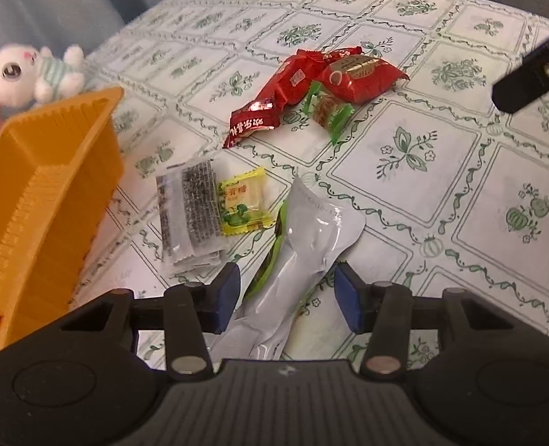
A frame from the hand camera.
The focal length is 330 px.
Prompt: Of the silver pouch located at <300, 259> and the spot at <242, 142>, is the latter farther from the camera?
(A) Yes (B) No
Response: (A) Yes

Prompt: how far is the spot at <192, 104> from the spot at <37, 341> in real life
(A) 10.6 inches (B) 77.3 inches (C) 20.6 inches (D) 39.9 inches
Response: (A) 10.6 inches

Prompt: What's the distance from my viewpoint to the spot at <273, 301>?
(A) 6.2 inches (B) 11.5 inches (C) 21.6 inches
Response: (A) 6.2 inches

